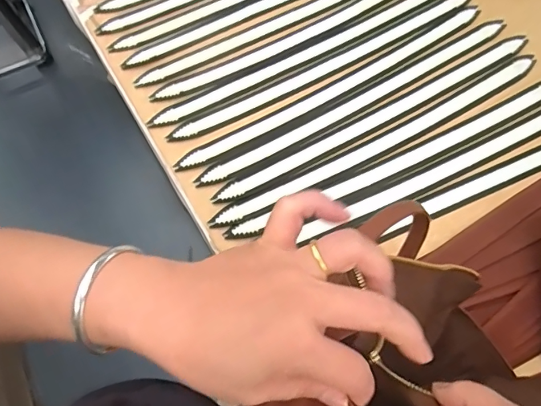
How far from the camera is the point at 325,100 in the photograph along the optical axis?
0.708 metres

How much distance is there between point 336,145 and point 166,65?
0.304 m

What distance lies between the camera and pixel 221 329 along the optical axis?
0.214m

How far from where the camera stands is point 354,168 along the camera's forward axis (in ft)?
2.148

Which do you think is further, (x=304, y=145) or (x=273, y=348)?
(x=304, y=145)

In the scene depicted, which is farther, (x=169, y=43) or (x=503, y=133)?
(x=169, y=43)

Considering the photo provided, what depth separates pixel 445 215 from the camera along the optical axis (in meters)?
0.624

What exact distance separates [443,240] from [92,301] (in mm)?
492

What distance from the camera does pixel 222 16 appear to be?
78.8 centimetres

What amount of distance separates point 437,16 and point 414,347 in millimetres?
688

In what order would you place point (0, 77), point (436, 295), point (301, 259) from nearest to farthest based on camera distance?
point (301, 259) < point (436, 295) < point (0, 77)

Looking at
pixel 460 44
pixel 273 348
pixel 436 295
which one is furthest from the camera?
pixel 460 44

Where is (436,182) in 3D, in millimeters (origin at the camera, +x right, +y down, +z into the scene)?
(237, -29, 642)

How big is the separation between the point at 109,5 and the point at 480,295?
74.2cm

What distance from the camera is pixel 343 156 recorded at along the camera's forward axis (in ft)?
2.176

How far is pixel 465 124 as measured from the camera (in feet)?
2.221

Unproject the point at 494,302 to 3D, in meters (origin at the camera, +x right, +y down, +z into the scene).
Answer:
(0.271, 0.120, 0.542)

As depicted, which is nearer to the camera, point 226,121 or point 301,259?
point 301,259

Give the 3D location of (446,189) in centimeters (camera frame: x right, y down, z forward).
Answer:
(24.9, -2.0, 64.0)

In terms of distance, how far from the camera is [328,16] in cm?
77.8

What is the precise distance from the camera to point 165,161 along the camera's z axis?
2.192 feet

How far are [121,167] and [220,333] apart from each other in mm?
1780

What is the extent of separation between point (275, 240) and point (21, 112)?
70.46 inches
